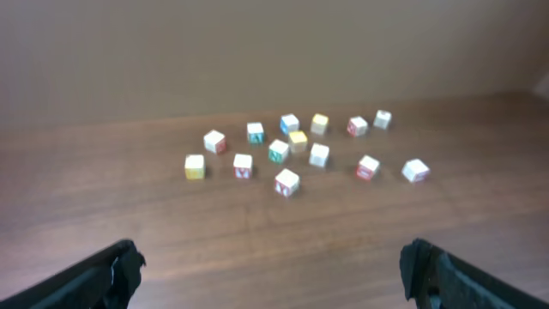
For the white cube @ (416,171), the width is 1.7 inches.
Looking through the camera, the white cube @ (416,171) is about 20.4 inches away.
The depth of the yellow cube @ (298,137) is 22.2 inches.
